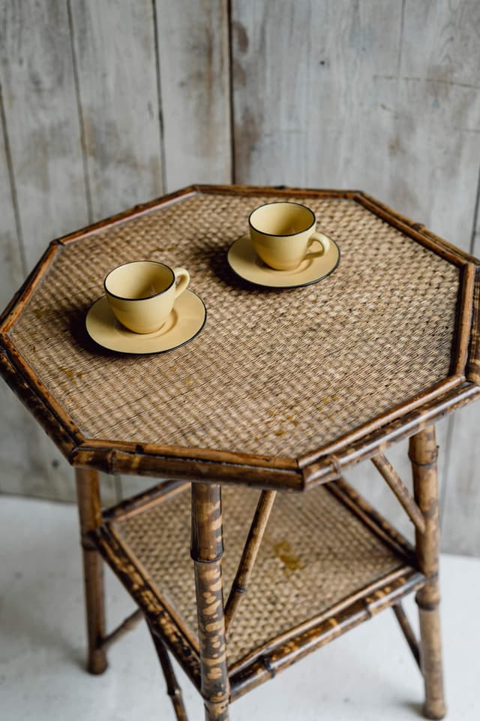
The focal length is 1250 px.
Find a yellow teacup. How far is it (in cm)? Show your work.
Position in the image: (144, 294)
Endpoints: (110, 306), (189, 276)
Size in the image = √((189 − 110)² + (306 − 276)²) = 85 px
Actual size ≈ 10.4 cm
Depth = focal length × actual size / size in the image = 1250 × 10.4 / 85 = 152.9 cm
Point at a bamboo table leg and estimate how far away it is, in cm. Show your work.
Position in the image: (91, 568)
Endpoints: (85, 469), (97, 673)
Size in the image = √((97 − 85)² + (673 − 469)²) = 204 px
Actual size ≈ 31.8 cm
Depth = focal length × actual size / size in the image = 1250 × 31.8 / 204 = 194.9 cm
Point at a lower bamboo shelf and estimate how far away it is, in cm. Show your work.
Position in the image: (286, 582)
Endpoints: (112, 568), (423, 577)
Size in the image = √((423 − 112)² + (577 − 568)²) = 311 px
Actual size ≈ 44.7 cm
Depth = focal length × actual size / size in the image = 1250 × 44.7 / 311 = 179.7 cm
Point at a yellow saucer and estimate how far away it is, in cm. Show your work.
Position in the image: (147, 342)
Endpoints: (88, 333), (204, 321)
Size in the image = √((204 − 88)² + (333 − 321)²) = 117 px
Actual size ≈ 14.3 cm
Depth = focal length × actual size / size in the image = 1250 × 14.3 / 117 = 152.8 cm
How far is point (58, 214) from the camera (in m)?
2.072
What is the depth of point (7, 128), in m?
1.991
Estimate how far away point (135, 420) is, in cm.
144.3
